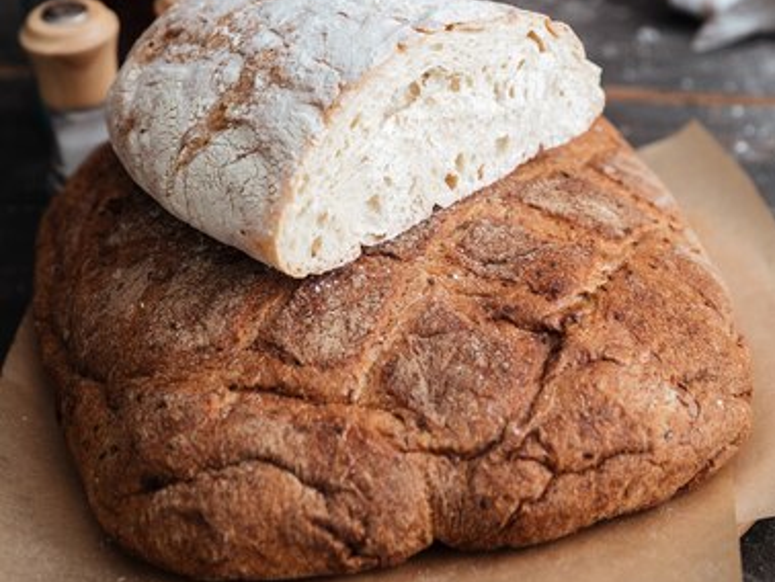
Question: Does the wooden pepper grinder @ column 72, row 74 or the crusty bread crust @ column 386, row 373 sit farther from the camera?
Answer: Farther: the wooden pepper grinder

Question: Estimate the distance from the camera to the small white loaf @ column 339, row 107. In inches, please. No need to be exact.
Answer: Roughly 41in from the viewpoint.

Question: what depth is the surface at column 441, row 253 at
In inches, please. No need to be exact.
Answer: Roughly 42in from the viewpoint.

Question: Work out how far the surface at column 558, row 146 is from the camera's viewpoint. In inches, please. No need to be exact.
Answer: It's 45in away.

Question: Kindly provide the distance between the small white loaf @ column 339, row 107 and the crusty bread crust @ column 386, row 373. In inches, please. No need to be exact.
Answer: About 4in.

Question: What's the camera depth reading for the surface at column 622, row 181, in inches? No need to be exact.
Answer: 44in.

